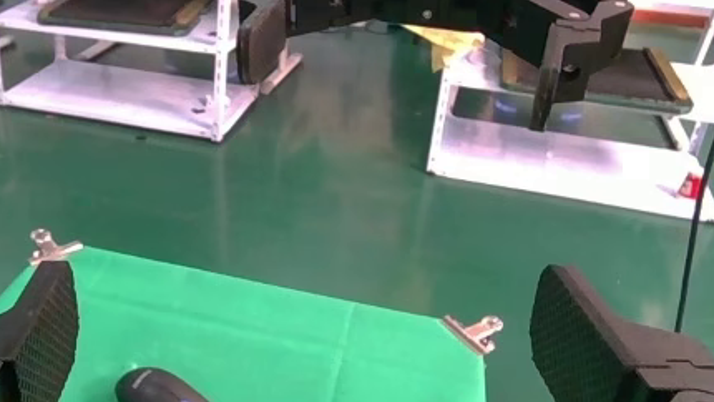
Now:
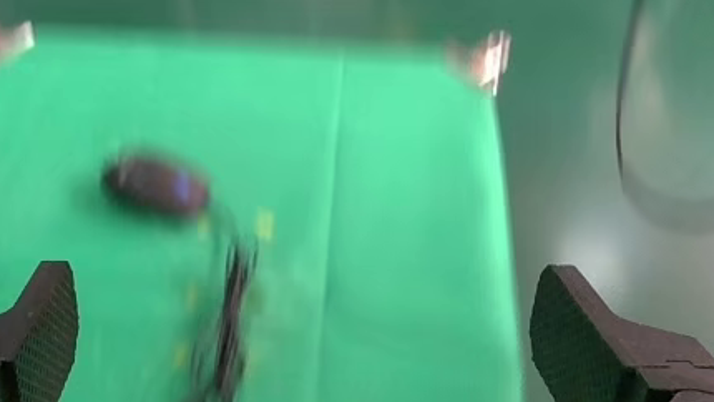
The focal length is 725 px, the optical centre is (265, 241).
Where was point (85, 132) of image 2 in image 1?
[110, 338]
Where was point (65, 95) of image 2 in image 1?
[99, 303]
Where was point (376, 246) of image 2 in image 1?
out of view
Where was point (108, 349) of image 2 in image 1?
out of view
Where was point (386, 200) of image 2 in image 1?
out of view
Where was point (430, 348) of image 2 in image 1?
out of view
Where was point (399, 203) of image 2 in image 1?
out of view
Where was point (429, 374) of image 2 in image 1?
out of view
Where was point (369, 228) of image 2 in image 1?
out of view
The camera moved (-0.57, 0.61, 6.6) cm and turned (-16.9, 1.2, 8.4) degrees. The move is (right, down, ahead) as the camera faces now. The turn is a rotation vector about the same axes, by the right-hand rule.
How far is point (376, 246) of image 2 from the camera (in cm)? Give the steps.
Same point in image 1: out of view, so can't triangulate
Depth by eye: about 60.7 cm
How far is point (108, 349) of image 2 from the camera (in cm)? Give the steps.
Same point in image 1: out of view, so can't triangulate
Depth by eye: about 56.1 cm
